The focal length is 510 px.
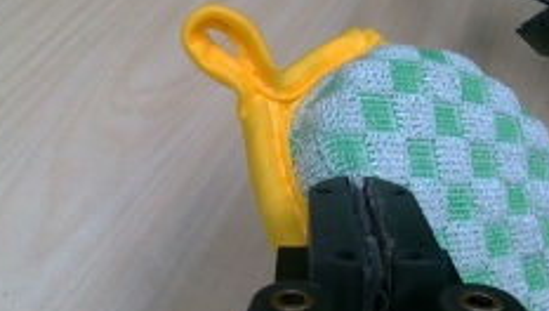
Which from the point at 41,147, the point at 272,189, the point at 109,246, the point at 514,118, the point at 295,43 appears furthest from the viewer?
the point at 295,43

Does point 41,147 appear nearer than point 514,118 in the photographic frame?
No

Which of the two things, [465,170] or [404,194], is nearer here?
[404,194]

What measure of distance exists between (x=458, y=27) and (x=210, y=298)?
226 millimetres

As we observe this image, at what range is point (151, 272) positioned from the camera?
0.652 ft

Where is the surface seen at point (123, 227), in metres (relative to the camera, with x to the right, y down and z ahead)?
(-0.060, 0.029, 0.208)

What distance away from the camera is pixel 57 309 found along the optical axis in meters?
0.186

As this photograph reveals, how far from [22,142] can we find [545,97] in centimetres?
27.5

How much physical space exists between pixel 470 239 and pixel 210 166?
13.6 centimetres

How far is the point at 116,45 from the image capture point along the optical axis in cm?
26.3

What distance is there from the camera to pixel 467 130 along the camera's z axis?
0.431ft

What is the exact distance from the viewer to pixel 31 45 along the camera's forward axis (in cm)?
25.5

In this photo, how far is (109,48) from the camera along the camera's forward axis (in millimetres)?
261

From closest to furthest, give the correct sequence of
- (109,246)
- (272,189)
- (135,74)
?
(272,189)
(109,246)
(135,74)

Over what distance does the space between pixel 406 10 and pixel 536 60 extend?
8.6 cm

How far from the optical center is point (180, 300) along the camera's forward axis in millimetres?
194

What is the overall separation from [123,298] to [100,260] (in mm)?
18

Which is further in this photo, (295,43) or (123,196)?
(295,43)

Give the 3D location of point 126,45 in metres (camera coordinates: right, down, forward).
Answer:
(-0.073, -0.054, 0.264)

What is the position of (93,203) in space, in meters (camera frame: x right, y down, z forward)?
(-0.073, 0.020, 0.212)

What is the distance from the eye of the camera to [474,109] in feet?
0.447

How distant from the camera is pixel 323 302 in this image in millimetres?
69

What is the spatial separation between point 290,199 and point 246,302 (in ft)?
0.291
